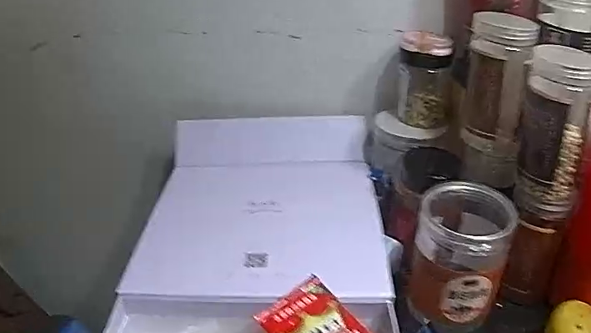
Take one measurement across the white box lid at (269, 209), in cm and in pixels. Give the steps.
Actual size ≈ 22.5 cm
Opposite edges: (152, 212), (377, 207)
Size in pixels = √((377 − 152)² + (212 − 207)²) = 225 px
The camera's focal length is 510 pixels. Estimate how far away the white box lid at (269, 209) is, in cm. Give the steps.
Distance from the camera = focal length × actual size ÷ size in pixels = 510 × 22.5 ÷ 225 = 51.0 cm
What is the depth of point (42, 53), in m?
0.634
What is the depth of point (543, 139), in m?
0.357
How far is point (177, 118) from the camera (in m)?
0.643
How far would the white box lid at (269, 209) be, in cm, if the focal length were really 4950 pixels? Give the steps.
Distance from the camera = focal length × actual size ÷ size in pixels = 4950 × 22.5 ÷ 225 = 495.0 cm
